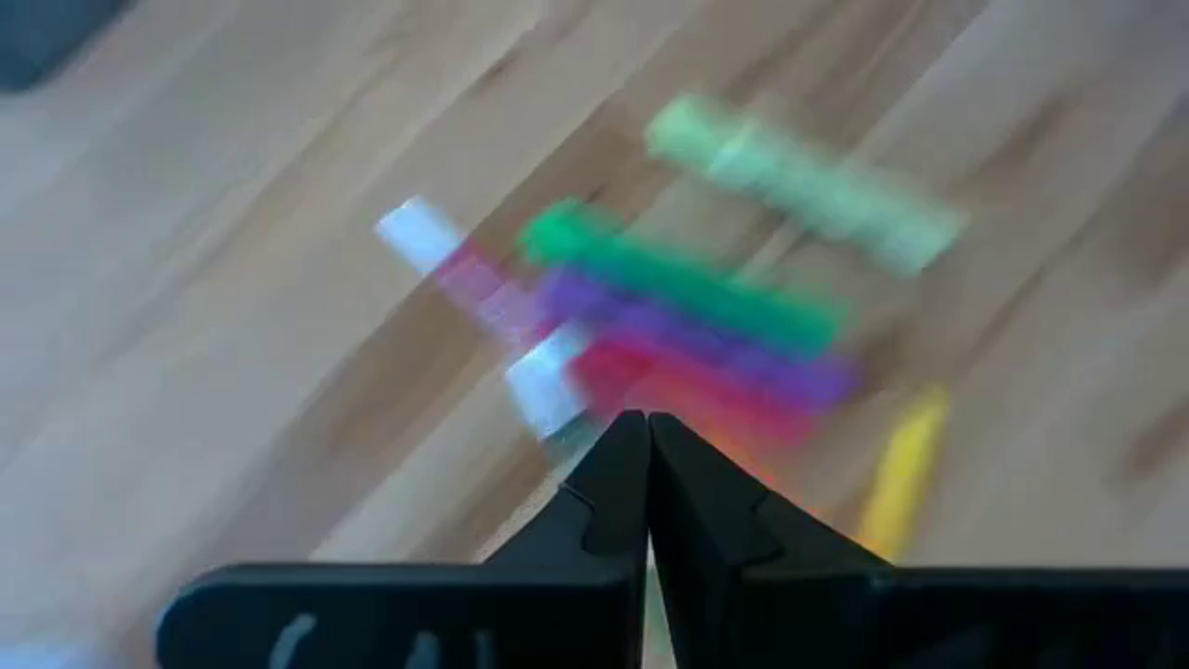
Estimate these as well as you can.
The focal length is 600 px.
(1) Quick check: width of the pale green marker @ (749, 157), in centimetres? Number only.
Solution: 2.9
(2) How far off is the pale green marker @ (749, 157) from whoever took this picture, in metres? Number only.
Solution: 0.236
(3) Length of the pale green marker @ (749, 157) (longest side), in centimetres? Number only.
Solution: 12.6
